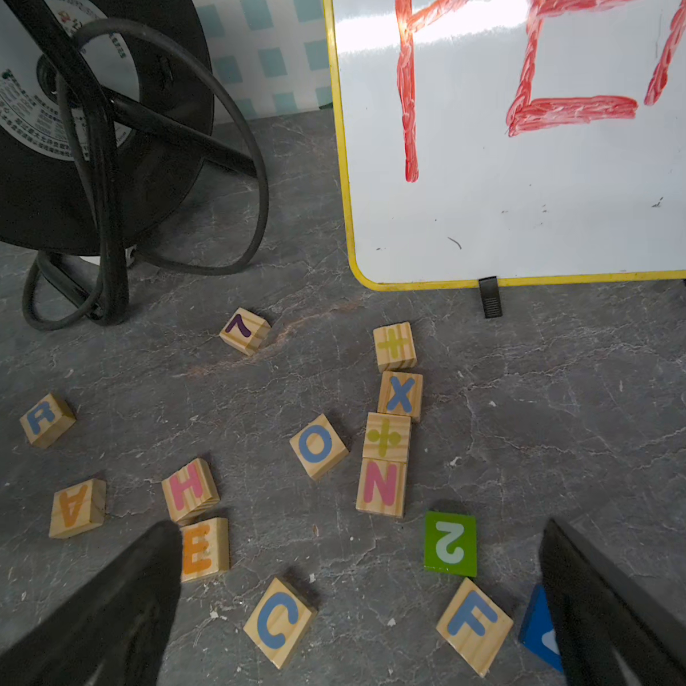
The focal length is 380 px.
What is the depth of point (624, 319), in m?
0.29
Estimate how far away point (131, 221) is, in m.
0.35
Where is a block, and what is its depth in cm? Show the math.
Pixel: (281, 618)
Endpoints: (255, 609), (302, 637)
Apparent span = √((302 − 255)² + (637 − 609)²) = 55 px
Actual span ≈ 3.2 cm
Distance = focal length × actual span ÷ apparent span = 380 × 3.2 ÷ 55 = 22.1 cm
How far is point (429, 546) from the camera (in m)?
0.23
